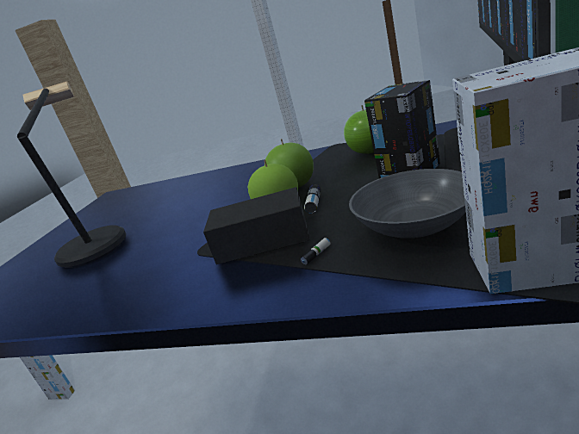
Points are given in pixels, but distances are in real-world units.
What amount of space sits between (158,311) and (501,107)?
0.39 meters

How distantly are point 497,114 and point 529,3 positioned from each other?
126mm

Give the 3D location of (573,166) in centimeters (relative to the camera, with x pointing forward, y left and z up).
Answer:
(29.7, -20.0, 3.5)

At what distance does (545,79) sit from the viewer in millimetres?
274

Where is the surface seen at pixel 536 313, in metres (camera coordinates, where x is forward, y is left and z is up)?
(0.341, -0.200, -0.079)

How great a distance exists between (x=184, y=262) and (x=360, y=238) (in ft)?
0.79

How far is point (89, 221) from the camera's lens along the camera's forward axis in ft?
2.79

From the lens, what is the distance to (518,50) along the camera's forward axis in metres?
0.41

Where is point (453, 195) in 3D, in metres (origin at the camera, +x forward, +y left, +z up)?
(0.491, -0.192, 0.026)

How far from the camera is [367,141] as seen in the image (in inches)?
28.37

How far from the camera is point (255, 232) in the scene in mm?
511

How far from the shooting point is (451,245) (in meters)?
0.43

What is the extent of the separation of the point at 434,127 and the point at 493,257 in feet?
1.04

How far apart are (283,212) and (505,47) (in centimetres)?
32.8

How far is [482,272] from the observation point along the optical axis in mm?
367

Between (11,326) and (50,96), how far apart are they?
1.676 ft

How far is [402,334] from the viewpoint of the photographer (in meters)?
1.51

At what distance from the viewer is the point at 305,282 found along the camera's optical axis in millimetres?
442
